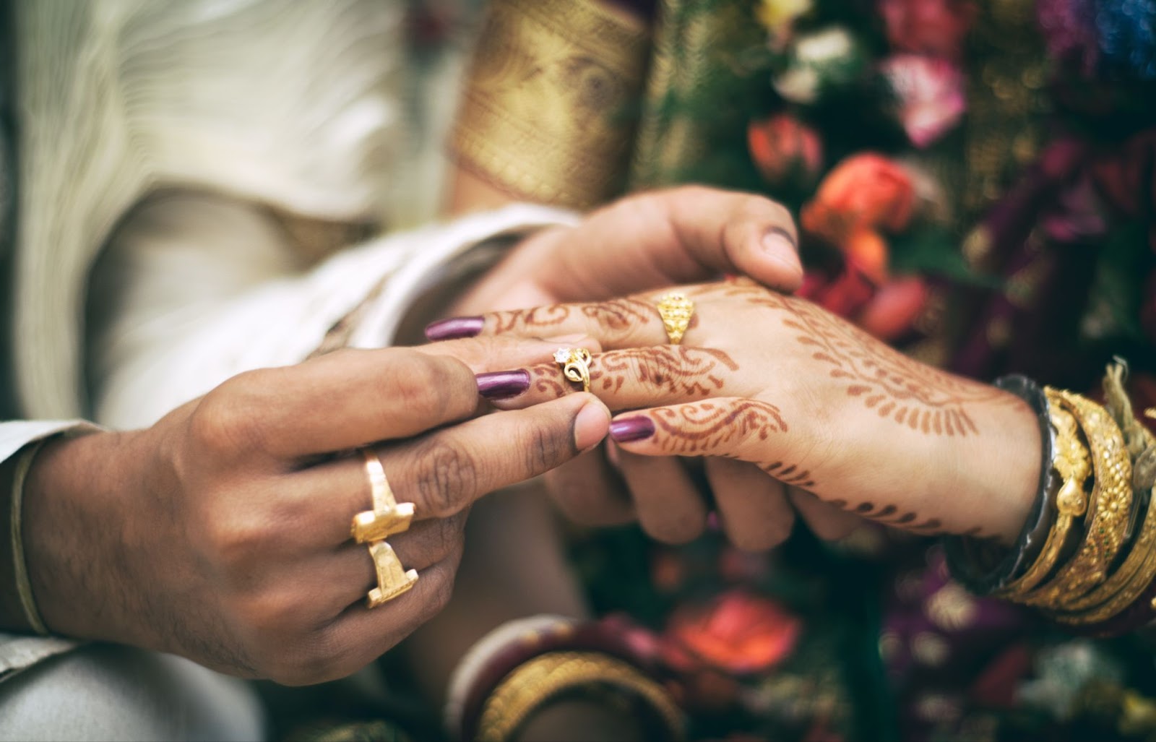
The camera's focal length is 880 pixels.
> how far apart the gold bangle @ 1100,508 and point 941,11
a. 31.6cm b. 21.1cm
b
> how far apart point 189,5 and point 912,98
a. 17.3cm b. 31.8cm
b
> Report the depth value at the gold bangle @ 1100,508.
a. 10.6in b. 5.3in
a
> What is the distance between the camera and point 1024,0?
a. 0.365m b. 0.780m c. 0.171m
a
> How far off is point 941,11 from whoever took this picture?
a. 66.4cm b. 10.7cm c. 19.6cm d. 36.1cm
d
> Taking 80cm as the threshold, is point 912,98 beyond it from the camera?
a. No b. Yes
a
